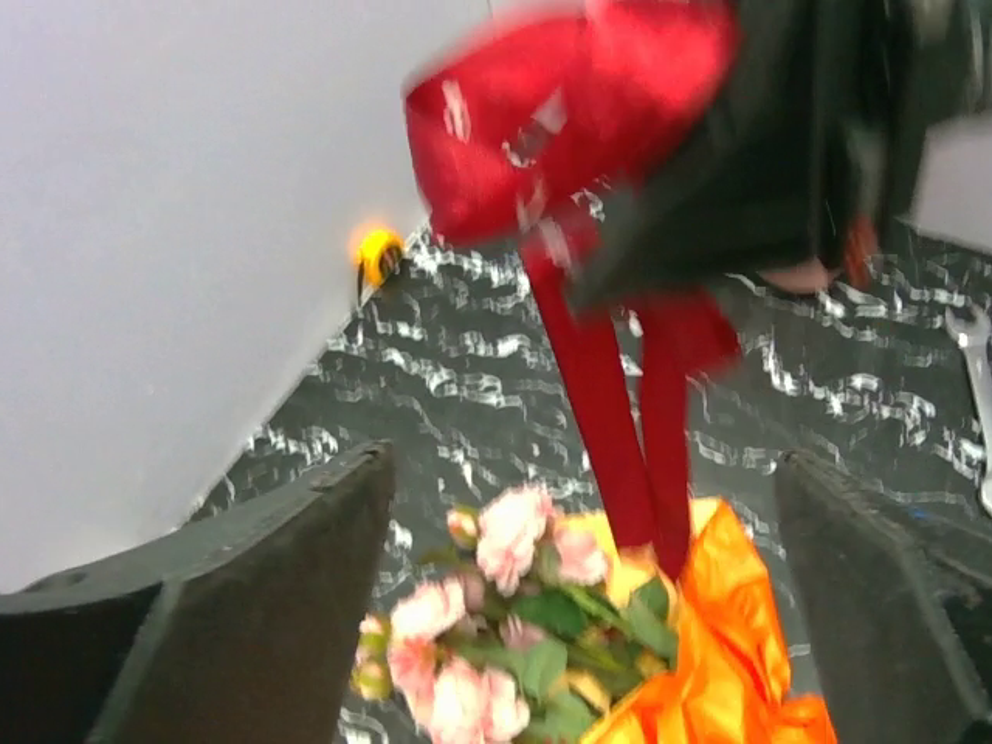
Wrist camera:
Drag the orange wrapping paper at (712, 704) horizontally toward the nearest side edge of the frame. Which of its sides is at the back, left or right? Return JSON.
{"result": "left"}
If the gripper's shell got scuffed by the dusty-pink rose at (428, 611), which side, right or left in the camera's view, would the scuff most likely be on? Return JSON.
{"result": "left"}
